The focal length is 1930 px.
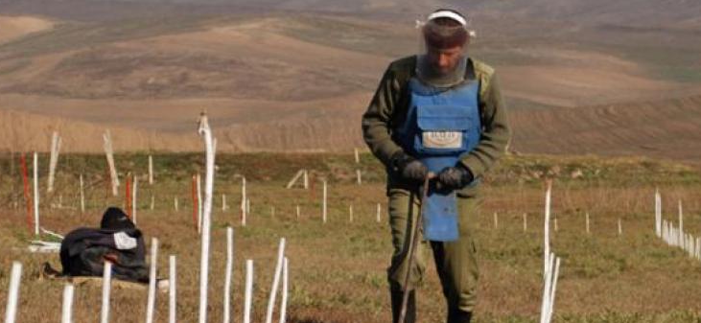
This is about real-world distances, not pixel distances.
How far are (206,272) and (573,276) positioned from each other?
16.7m

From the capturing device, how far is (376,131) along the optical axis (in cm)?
1215

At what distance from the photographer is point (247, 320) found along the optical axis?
34.7ft

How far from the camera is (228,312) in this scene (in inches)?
413

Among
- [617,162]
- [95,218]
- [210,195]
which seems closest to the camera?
[210,195]

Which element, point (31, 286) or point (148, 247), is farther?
point (148, 247)

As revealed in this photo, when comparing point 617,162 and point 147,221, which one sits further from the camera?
point 617,162

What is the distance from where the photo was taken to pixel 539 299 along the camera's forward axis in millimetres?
19700

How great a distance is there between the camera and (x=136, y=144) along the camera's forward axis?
7479 cm

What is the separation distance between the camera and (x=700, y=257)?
30837mm

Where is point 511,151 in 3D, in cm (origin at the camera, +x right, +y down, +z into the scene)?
(636, -38, 7633)

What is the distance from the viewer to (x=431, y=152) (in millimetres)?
12082

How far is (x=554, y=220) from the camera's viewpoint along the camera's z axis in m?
41.8

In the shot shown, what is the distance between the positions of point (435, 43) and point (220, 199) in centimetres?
3354

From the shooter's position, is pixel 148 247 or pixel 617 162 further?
pixel 617 162

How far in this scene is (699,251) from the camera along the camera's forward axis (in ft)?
105

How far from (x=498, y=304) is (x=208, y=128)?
905cm

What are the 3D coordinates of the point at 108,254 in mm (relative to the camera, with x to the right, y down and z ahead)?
(-1969, 758, 15676)

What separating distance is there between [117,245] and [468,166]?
5.06 m

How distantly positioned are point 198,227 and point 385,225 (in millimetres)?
7445

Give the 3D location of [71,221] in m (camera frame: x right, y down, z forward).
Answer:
(-4.05, 0.88, 27.88)

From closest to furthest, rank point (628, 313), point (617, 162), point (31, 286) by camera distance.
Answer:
1. point (31, 286)
2. point (628, 313)
3. point (617, 162)

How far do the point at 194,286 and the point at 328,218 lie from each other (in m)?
23.2
